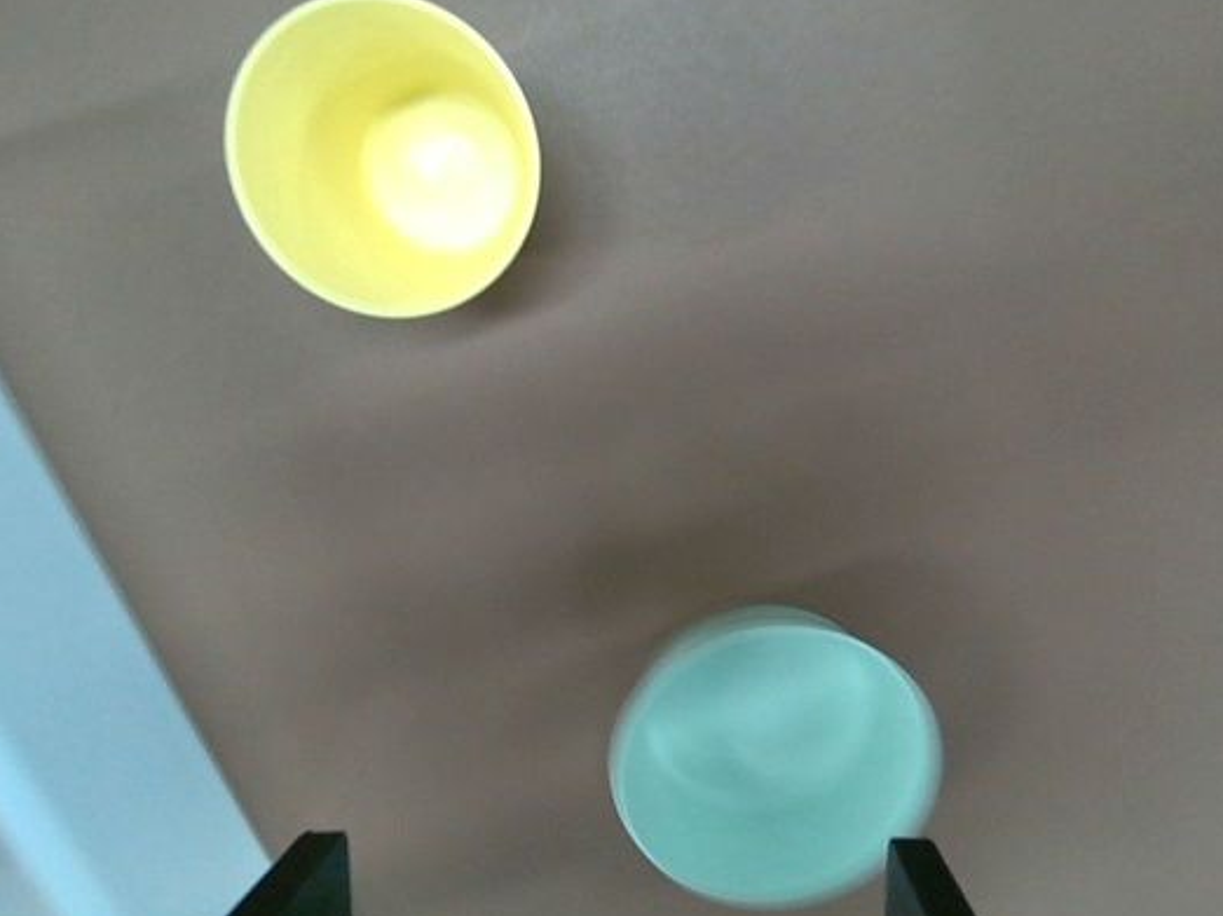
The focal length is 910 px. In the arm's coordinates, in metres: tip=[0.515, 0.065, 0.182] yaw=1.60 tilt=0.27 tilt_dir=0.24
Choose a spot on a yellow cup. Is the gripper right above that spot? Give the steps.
Yellow cup: pixel (383, 160)
Going straight down, the gripper lands at: (621, 501)
Offset right in the picture ≈ -0.070 m
Offset up in the picture ≈ 0.122 m
Picture right, in the arm's axes = (cos(yaw), sin(yaw)) = (cos(1.60), sin(1.60)) = (-0.029, 1.000)
Picture up, in the arm's axes = (-sin(yaw), cos(yaw)) = (-1.000, -0.029)
Move = offset right × picture right + offset up × picture up = -0.070 × (-0.029, 1.000) + 0.122 × (-1.000, -0.029) = (-0.120, -0.074) m
New position = tip + move = (0.515, 0.065) + (-0.120, -0.074) = (0.395, -0.009) m
Length of the move = √((-0.120)² + (-0.074)²) = 0.141 m
Lined up (within 0.02 m)? 0.141 ≥ 0.02, so no
